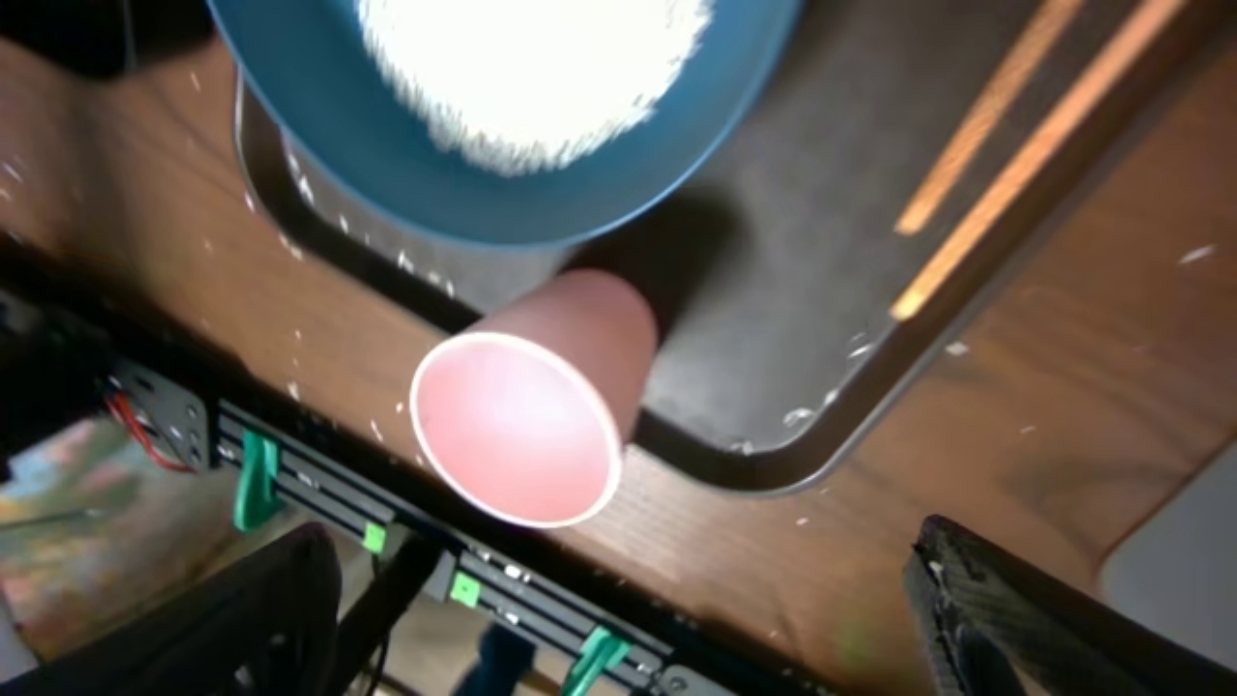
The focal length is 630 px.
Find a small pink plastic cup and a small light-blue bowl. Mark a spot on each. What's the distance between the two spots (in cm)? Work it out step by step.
Small pink plastic cup: pixel (526, 385), depth ≈ 21.4 cm
Small light-blue bowl: pixel (294, 37), depth ≈ 23.4 cm
Offset across the image ≈ 15.8 cm
Depth offset = 23.4 - 21.4 = 2.0 cm
Distance = √(offset across the image² + depth offset²) = √(15.8² + 2.0²) = 15.9 cm
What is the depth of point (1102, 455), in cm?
23.5
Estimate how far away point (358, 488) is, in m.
0.37
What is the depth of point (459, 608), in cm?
39.9
